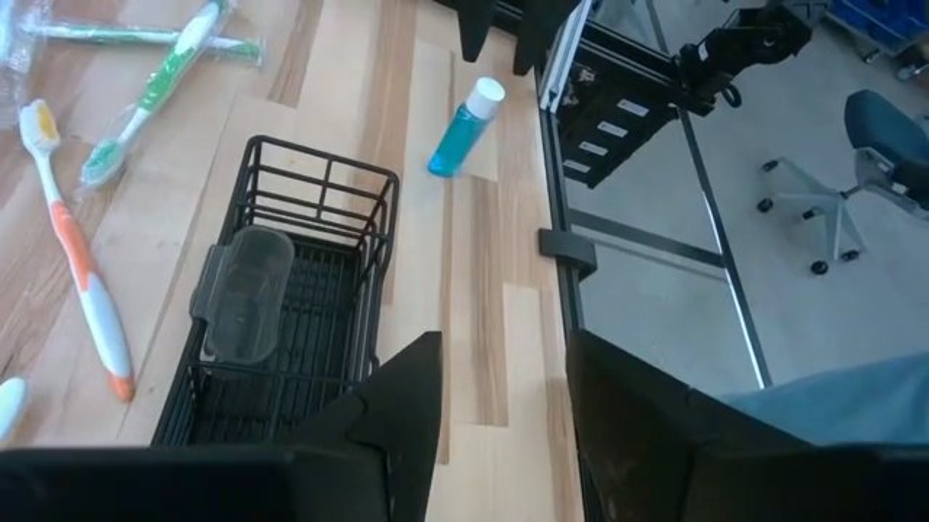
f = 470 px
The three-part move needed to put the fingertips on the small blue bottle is 1.3 cm left, 3.4 cm up and 27.0 cm forward.
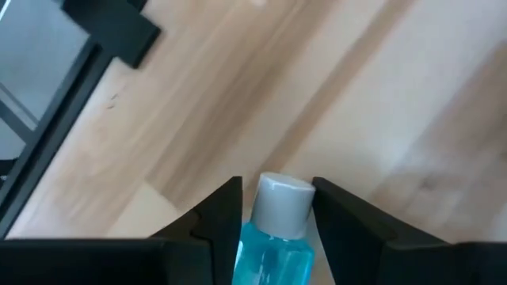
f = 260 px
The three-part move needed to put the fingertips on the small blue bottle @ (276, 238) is 0.2 cm left, 1.2 cm down and 1.8 cm back.
